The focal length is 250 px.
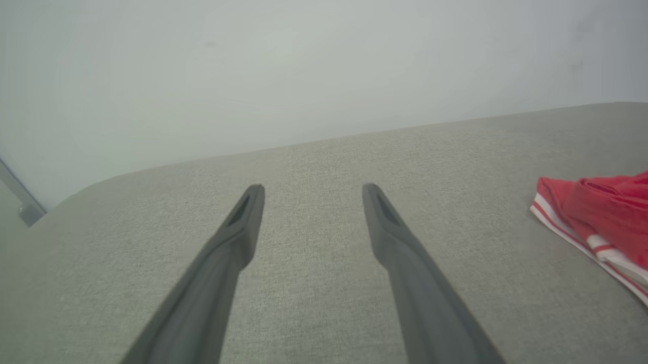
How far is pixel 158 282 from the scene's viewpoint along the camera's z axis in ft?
0.682

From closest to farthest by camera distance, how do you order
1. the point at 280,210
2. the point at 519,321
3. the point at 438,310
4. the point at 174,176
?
the point at 438,310 < the point at 519,321 < the point at 280,210 < the point at 174,176

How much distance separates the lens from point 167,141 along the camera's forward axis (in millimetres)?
596

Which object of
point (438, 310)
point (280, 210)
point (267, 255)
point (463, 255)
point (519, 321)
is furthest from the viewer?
point (280, 210)

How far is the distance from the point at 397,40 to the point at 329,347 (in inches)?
22.05

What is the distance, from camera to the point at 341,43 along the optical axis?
1.684 feet

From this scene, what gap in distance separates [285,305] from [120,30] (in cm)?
60.1

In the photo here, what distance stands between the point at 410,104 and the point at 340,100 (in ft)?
0.568

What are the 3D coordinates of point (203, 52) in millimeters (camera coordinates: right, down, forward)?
(-248, -250, 498)

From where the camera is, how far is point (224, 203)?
0.291 meters

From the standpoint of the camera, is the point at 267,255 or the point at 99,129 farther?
the point at 99,129

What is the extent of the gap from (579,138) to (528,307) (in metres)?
0.295

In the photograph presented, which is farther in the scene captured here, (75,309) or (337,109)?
(337,109)

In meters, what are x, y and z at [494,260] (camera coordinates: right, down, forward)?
(0.131, 0.067, 0.187)

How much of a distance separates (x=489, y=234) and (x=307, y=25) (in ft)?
1.585

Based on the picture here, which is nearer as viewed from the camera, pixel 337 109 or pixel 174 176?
pixel 174 176

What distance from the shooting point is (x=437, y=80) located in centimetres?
57.5

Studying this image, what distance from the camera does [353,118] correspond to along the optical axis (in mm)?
606

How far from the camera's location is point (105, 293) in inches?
8.06

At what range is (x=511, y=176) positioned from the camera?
265mm

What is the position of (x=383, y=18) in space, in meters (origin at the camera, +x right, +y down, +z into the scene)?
(0.121, -0.317, 0.496)

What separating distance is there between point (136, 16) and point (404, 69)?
55.6 cm

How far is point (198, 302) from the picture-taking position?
0.061 metres
